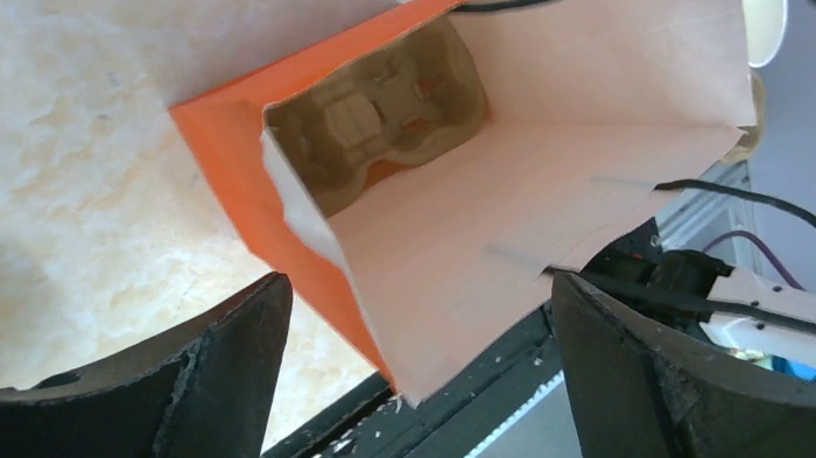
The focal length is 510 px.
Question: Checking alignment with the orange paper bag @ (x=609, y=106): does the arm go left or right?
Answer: right

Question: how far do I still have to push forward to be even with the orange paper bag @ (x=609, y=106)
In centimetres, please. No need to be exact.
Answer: 16

